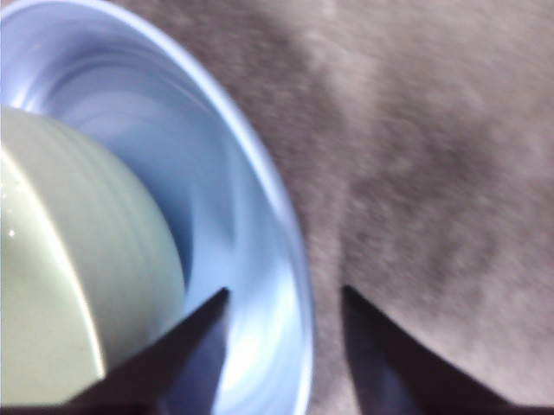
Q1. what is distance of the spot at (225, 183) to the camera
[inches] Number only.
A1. 4.9

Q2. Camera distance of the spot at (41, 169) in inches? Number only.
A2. 3.6

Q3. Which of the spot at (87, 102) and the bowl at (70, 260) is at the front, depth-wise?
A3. bowl at (70, 260)

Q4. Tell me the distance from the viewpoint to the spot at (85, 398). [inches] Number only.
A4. 2.7

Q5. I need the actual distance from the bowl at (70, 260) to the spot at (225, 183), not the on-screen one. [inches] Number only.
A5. 2.0

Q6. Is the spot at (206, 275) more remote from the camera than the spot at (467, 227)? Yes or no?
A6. yes

